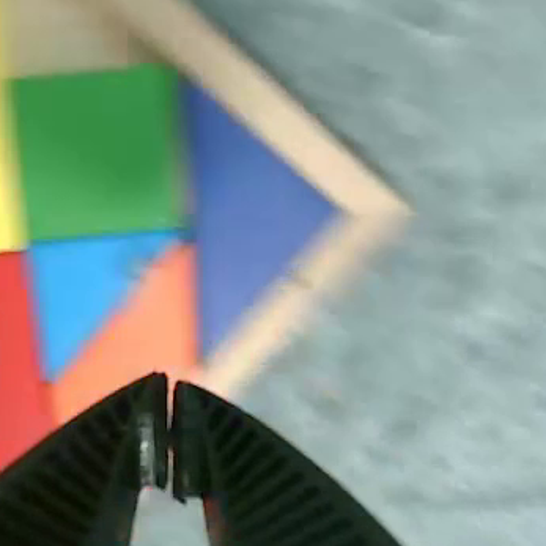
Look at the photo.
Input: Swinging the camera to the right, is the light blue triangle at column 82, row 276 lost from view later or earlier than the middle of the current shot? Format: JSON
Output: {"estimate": "earlier"}
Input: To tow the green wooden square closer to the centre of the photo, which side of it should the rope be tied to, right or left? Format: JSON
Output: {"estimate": "right"}
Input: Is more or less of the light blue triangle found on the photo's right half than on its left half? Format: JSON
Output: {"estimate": "less"}
